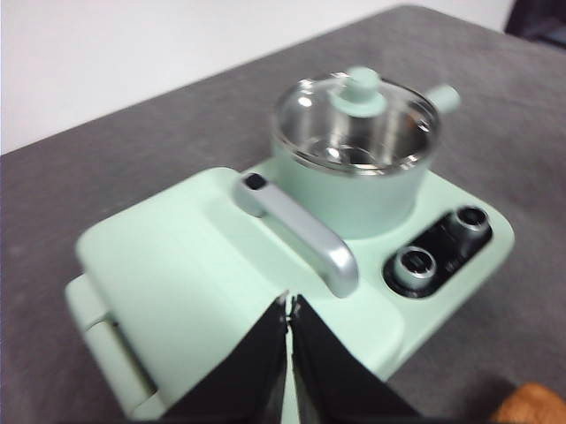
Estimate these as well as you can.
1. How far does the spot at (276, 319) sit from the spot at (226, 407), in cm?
3.4 centimeters
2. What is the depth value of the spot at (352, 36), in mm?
852 millimeters
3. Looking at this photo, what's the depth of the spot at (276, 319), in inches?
4.0 inches
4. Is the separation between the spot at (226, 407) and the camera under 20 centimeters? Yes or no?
yes
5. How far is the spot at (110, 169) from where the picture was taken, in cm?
54.9 centimeters
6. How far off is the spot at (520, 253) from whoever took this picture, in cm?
44.7 centimeters
